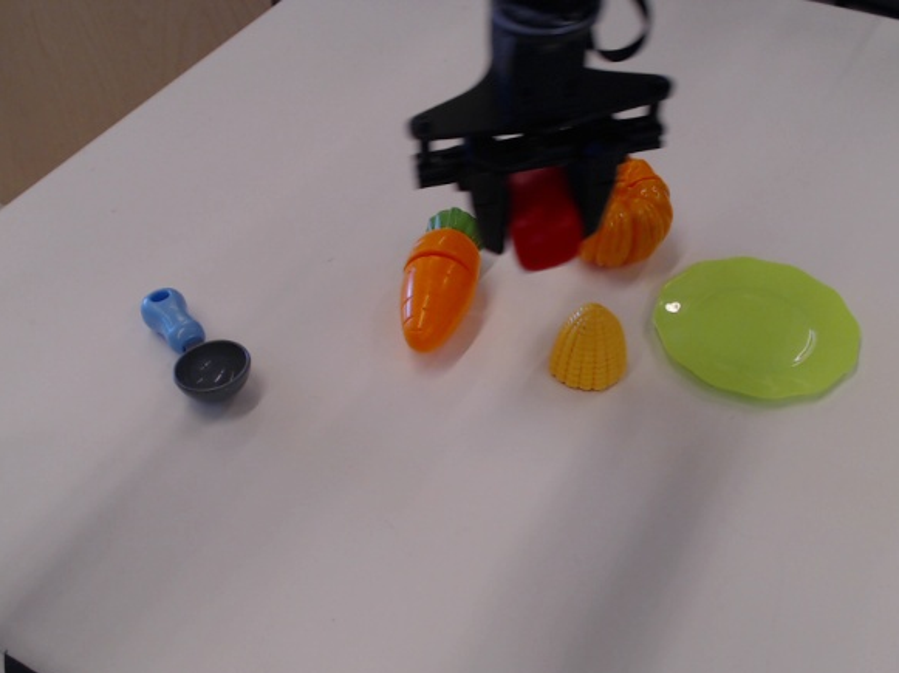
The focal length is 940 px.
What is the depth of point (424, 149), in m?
0.374
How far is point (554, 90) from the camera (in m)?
0.349
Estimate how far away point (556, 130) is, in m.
0.363
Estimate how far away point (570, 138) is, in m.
0.383
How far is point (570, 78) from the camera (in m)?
0.346
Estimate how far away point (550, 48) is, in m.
0.323
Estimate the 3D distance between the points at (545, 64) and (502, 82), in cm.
2.9
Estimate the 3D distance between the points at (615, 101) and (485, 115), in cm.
5.1
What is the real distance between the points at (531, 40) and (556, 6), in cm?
1.4
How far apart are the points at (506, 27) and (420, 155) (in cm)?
7.2
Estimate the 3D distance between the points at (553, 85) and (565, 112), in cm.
1.5
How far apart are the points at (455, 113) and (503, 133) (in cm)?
2.1
